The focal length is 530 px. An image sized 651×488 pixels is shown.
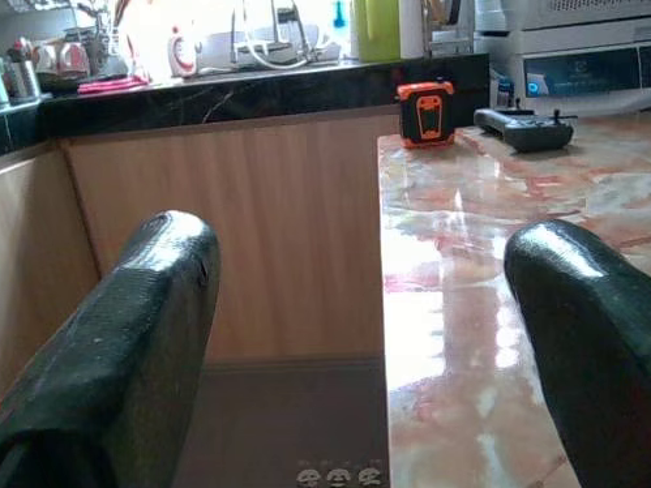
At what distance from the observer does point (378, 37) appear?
3.589 feet

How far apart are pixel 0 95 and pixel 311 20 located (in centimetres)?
81.3

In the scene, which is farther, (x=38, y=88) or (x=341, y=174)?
(x=38, y=88)

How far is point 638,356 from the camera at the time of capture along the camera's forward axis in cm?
6.7

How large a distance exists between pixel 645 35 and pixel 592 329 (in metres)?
0.998

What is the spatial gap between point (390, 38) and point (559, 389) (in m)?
1.103

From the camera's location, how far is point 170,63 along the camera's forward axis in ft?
4.972

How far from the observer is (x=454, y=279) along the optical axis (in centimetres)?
34.9

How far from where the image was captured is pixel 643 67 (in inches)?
34.68

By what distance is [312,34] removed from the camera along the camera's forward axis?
146.3 centimetres

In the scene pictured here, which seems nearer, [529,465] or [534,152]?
[529,465]

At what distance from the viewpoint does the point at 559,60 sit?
90.7 cm

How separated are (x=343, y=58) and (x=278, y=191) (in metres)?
0.451

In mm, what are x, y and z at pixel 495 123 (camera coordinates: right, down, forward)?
(226, -161, 697)

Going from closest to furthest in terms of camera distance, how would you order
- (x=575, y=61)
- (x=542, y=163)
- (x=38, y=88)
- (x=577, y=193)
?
(x=577, y=193), (x=542, y=163), (x=575, y=61), (x=38, y=88)

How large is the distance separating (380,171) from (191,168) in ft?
2.144

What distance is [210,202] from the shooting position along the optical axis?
1195 mm

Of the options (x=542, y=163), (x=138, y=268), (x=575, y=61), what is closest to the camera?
(x=138, y=268)

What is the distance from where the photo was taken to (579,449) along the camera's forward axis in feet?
0.275

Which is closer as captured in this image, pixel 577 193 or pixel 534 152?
pixel 577 193

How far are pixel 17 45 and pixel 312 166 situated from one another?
32.44 inches

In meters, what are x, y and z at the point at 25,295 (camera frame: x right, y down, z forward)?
(-0.573, 0.098, 1.024)

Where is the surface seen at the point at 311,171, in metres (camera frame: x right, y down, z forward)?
(-0.031, -0.157, 1.138)
